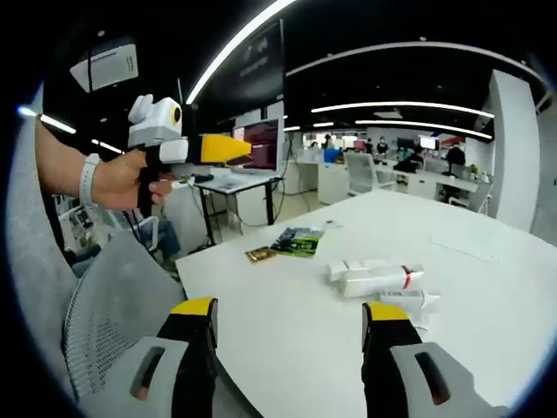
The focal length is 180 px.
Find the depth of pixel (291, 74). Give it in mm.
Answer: 2905 mm, roughly.
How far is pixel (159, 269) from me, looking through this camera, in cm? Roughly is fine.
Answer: Roughly 27 cm from the viewpoint.
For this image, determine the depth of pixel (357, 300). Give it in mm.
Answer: 276 mm, roughly.
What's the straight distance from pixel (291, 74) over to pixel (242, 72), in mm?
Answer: roughly 3265 mm
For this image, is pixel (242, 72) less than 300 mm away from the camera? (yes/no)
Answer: no
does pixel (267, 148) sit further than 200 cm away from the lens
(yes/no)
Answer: no
